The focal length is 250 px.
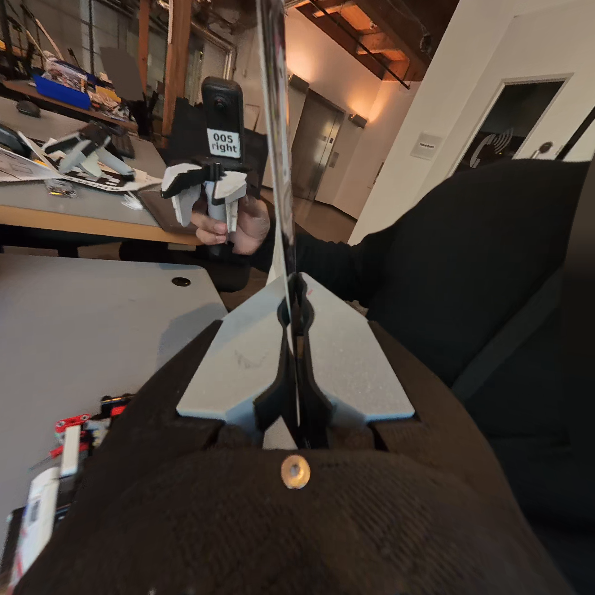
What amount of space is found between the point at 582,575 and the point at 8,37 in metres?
4.760

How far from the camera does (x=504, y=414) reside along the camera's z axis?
0.228m

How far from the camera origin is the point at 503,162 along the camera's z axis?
31.0 cm

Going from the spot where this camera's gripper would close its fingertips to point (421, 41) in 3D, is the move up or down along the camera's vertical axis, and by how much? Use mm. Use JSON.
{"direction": "up", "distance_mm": 3851}

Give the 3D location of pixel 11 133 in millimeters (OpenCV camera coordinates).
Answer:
(-589, -338, 515)

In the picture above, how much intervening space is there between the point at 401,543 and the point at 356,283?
461 mm

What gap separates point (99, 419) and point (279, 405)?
0.256 m

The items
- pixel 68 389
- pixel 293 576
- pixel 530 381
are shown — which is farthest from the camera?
pixel 68 389

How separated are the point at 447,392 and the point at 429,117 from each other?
3.209 meters

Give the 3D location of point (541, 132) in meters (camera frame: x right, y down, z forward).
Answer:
(1.710, -1.159, 1.749)

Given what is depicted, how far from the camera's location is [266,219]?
0.365 meters

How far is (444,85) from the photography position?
2320 mm

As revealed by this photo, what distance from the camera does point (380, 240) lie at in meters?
0.450

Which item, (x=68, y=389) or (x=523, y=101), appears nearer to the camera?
(x=68, y=389)

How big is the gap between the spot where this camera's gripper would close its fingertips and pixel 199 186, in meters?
0.218

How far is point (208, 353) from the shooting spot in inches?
3.20

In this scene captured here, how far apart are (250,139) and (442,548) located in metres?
1.465

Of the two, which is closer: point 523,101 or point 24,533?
point 24,533

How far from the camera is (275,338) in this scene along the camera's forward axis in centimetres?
8.8

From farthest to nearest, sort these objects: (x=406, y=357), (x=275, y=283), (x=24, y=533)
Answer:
(x=24, y=533), (x=275, y=283), (x=406, y=357)

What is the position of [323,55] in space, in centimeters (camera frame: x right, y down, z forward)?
(52.3, -482.3, 498.4)

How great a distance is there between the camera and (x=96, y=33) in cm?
492.3

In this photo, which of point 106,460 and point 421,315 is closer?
point 106,460

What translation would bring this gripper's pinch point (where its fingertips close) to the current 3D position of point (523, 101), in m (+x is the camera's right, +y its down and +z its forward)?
(1.671, -1.438, 1.695)

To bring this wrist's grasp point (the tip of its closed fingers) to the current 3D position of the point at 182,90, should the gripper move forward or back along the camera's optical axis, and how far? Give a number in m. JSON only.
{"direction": "forward", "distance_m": 2.764}

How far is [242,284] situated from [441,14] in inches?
194.47

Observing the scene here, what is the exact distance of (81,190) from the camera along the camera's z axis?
1.691ft
